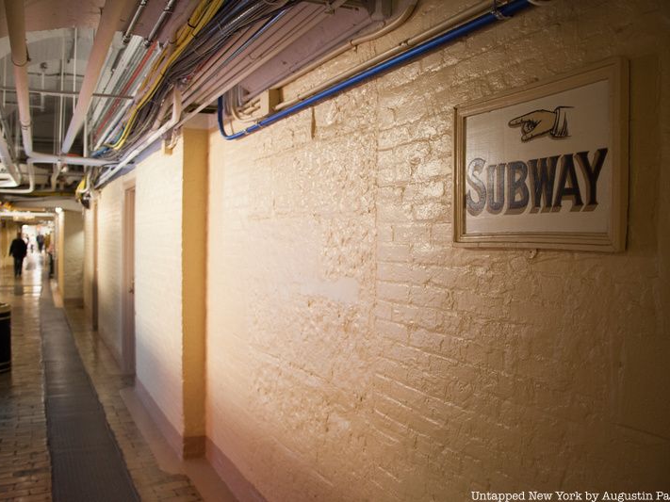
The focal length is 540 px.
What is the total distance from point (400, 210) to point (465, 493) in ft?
3.45

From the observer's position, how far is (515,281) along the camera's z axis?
5.41ft

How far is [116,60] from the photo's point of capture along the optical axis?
5521mm

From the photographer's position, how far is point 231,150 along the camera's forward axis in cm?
403

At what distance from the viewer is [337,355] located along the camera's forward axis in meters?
2.61

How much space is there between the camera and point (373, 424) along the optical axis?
2.32 m

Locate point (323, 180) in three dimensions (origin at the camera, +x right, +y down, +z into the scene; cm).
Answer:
(-6, -36, 276)

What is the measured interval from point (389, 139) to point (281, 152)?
3.82ft

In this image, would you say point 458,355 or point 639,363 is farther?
point 458,355

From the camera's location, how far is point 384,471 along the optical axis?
2230mm

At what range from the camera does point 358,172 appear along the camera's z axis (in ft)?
8.08

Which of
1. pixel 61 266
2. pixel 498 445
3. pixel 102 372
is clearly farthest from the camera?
pixel 61 266

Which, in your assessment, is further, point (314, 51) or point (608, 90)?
point (314, 51)

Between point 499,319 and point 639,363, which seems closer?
point 639,363

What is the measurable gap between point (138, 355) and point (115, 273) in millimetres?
2464

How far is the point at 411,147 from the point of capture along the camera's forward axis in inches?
82.5

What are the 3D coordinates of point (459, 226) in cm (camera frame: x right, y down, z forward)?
(42, -8, 182)

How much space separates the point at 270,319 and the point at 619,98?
245cm

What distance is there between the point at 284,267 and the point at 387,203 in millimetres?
1143

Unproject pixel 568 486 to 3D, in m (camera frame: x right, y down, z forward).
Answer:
(0.64, 0.64, 1.47)

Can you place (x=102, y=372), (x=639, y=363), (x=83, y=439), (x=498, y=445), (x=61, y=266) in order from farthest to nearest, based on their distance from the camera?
(x=61, y=266), (x=102, y=372), (x=83, y=439), (x=498, y=445), (x=639, y=363)

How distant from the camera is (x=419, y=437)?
202 cm

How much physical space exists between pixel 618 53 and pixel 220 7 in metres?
1.73
